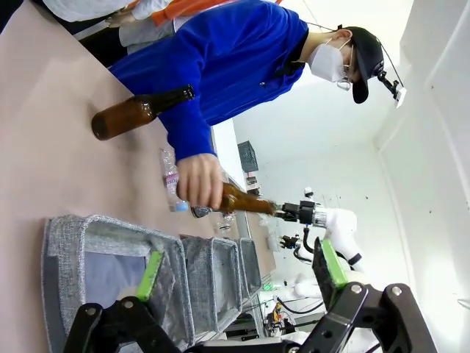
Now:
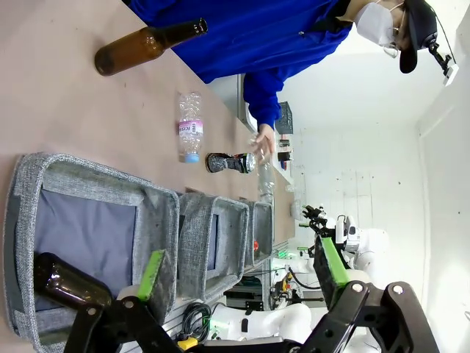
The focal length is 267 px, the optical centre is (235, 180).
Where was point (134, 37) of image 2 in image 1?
[128, 105]
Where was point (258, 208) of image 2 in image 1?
[243, 244]
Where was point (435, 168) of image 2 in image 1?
[399, 176]
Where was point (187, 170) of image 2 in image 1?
[178, 219]
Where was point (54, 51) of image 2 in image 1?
[59, 120]
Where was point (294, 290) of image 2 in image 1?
[285, 319]
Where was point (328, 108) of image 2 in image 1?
[287, 140]
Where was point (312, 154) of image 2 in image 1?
[278, 187]
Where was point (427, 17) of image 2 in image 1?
[374, 48]
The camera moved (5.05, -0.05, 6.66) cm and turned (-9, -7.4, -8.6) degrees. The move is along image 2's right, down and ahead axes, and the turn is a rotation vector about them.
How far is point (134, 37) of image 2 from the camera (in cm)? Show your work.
In image 1: (128, 105)
Lens distortion: too large to triangulate
Depth ≈ 33.4 cm
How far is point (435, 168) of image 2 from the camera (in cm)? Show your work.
In image 1: (399, 176)
Lens distortion: too large to triangulate
Depth ≈ 252.2 cm
